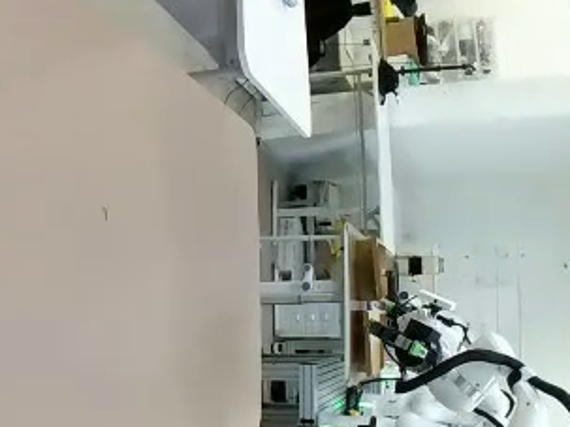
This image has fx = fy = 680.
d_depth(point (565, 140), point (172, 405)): 3.311 metres
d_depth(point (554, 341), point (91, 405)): 3.890 metres
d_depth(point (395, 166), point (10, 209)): 4.240 metres
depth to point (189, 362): 0.917 metres
